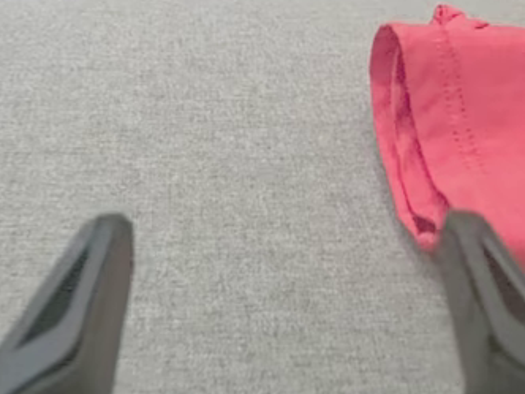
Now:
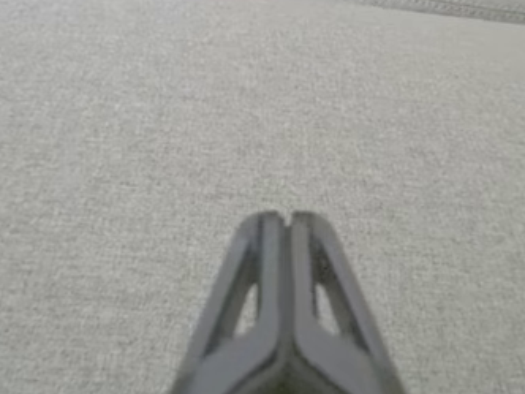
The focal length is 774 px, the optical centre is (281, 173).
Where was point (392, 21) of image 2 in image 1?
[316, 9]
